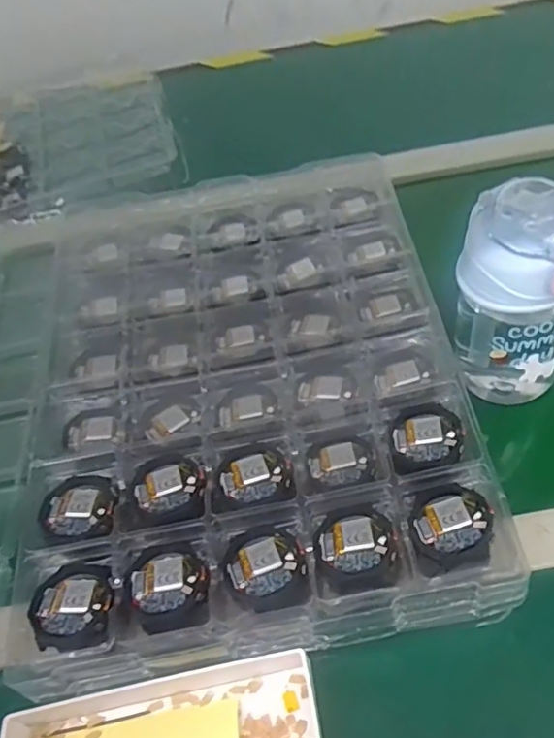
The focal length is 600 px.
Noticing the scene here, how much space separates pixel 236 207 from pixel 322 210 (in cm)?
8.3

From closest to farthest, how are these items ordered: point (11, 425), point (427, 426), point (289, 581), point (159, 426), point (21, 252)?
point (289, 581) < point (427, 426) < point (159, 426) < point (11, 425) < point (21, 252)

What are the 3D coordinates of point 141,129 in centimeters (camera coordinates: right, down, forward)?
(-15.0, -26.3, 80.0)

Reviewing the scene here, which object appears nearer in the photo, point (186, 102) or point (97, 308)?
point (97, 308)

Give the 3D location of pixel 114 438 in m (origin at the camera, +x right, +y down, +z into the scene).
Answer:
(-0.116, 0.055, 0.455)

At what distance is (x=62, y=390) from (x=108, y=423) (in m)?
0.04

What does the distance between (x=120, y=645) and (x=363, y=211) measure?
16.83 inches

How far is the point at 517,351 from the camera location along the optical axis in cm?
39.4

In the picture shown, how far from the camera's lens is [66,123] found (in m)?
0.85

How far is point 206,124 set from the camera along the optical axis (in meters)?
0.79

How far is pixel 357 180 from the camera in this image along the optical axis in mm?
608

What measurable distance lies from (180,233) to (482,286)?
0.33m

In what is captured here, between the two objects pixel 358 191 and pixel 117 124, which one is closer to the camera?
pixel 358 191

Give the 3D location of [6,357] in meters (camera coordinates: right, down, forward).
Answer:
(-0.234, -0.002, 0.578)

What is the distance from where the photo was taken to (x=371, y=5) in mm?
1718

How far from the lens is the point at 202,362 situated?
48.9 cm

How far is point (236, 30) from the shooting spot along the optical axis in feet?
5.69

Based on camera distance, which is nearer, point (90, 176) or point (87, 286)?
point (87, 286)

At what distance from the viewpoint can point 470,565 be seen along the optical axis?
0.31m

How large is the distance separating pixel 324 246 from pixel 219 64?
0.44 metres

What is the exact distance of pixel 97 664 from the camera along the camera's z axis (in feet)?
1.09

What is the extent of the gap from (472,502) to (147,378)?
270 millimetres

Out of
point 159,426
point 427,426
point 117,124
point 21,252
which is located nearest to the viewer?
point 427,426
